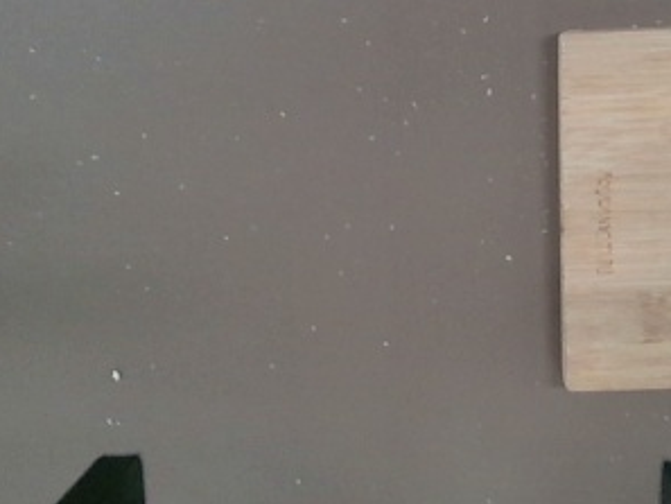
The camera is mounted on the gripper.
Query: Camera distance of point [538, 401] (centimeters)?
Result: About 60.1 centimeters.
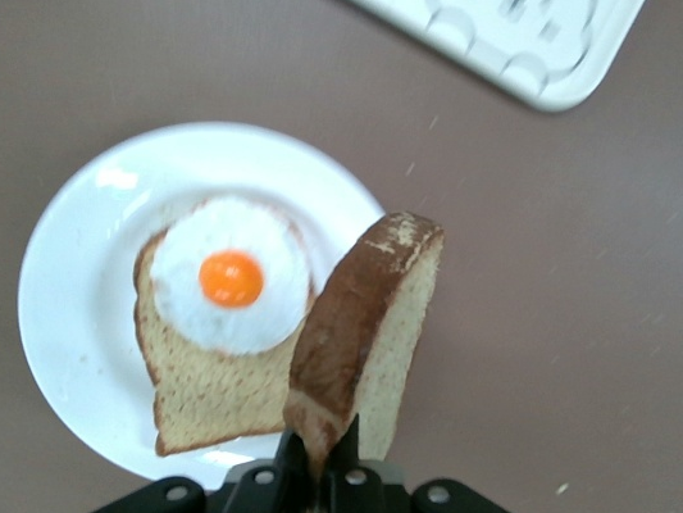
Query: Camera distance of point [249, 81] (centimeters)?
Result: About 30.2 centimeters.
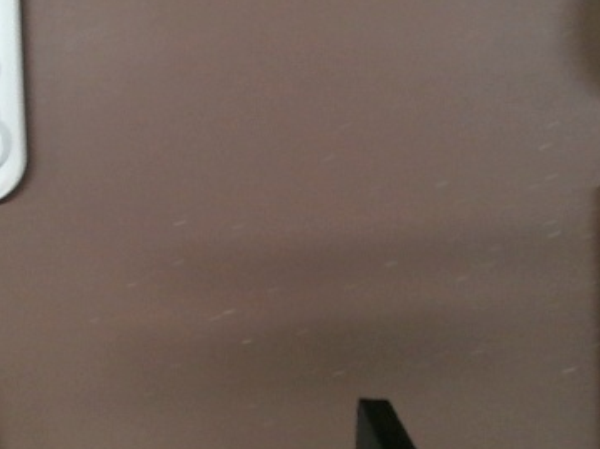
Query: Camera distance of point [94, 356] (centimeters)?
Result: About 47.2 centimeters.
